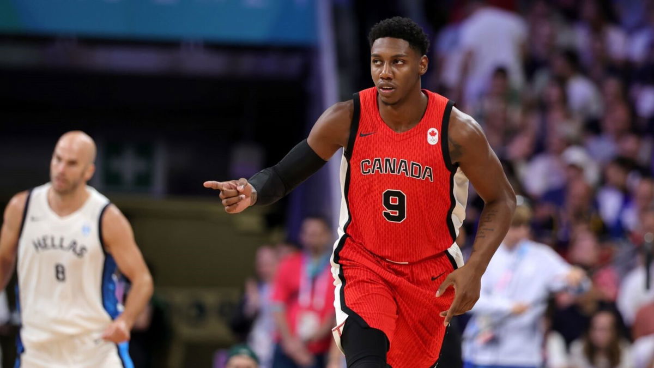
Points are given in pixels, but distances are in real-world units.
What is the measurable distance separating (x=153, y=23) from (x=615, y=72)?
6.05 m

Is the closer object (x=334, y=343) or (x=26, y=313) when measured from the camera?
(x=26, y=313)

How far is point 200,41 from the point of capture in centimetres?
2778

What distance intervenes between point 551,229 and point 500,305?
162 inches

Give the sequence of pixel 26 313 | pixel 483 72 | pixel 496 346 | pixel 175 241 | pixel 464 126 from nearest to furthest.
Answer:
1. pixel 464 126
2. pixel 26 313
3. pixel 496 346
4. pixel 483 72
5. pixel 175 241

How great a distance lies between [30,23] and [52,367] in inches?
511

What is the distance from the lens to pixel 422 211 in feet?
34.2

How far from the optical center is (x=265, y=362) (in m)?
22.2

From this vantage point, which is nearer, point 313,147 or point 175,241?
point 313,147

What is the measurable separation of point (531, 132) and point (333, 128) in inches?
527

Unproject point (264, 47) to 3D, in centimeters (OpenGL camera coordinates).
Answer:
(-89, 193, -2845)

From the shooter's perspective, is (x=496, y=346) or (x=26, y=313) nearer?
(x=26, y=313)

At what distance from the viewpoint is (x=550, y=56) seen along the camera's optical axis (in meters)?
26.5

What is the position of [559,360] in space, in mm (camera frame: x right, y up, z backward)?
(2070, -1564, -17953)

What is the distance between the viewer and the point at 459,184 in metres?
10.6

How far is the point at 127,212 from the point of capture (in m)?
33.5

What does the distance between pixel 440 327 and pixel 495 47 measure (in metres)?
15.7

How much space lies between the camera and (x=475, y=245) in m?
10.4

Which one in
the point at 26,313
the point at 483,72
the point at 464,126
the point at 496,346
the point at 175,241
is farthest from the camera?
the point at 175,241

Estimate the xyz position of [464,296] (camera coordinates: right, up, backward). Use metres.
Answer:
(0.68, -0.56, -10.02)

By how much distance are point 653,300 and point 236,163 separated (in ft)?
53.3

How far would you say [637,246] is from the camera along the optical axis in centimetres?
1908

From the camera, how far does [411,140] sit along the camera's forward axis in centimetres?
1035
